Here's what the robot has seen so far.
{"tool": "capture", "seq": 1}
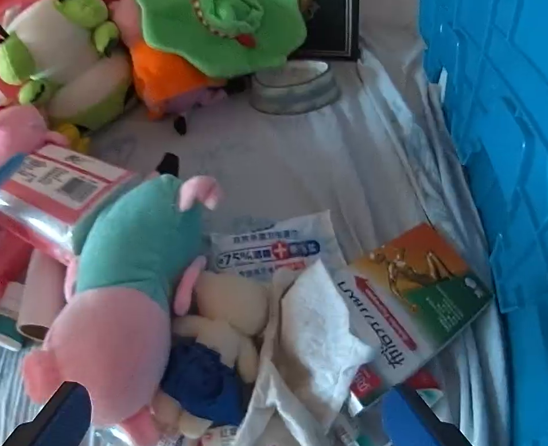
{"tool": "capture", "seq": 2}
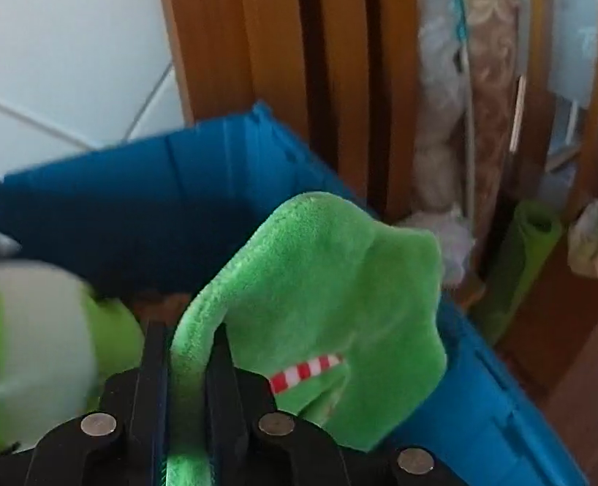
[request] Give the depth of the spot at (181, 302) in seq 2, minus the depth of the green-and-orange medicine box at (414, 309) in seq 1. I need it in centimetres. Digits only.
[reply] 29.9
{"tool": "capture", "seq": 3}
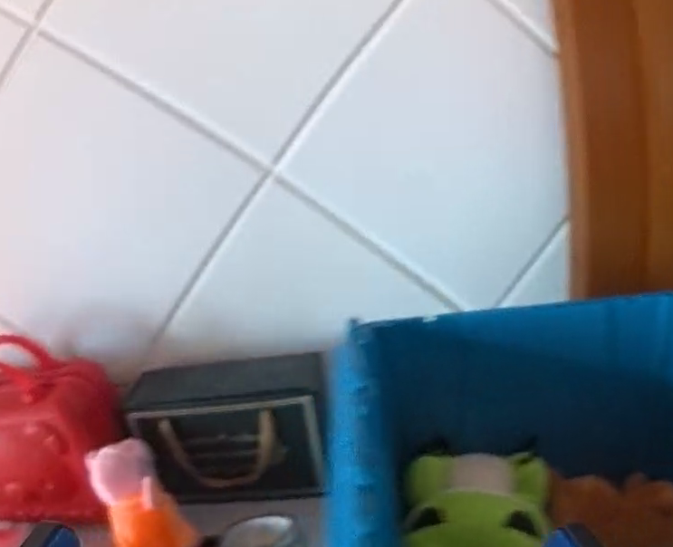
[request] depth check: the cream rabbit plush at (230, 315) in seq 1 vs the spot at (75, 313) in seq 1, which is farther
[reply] cream rabbit plush at (230, 315) in seq 1
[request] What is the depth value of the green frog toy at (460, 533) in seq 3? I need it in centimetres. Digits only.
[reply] 39.8
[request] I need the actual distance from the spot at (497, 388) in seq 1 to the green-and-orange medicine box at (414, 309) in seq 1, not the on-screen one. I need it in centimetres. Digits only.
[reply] 8.9
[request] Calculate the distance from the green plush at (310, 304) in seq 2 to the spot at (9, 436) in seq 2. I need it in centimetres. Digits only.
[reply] 17.5
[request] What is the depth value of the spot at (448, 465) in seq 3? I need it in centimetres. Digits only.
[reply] 51.0
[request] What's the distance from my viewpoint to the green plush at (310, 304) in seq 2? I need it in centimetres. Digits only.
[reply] 15.3
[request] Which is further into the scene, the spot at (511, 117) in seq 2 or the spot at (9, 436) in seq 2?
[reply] spot at (511, 117) in seq 2
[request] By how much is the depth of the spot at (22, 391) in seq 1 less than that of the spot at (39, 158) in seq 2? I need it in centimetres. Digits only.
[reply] 45.2
